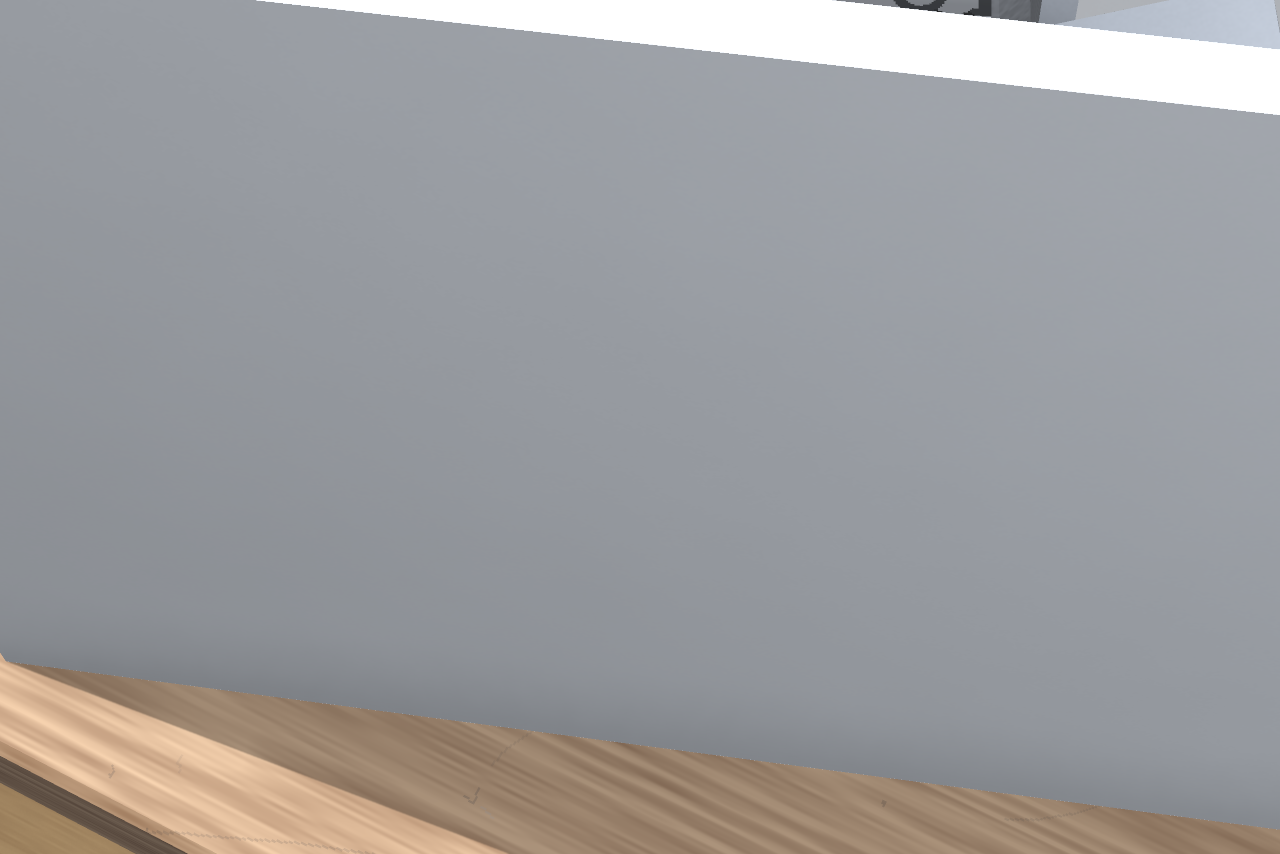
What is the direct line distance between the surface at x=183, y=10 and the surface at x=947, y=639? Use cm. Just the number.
17.5
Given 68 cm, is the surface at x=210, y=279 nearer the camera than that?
Yes.
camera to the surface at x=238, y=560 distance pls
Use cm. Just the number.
40.3
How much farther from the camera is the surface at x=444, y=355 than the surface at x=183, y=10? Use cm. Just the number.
6.3
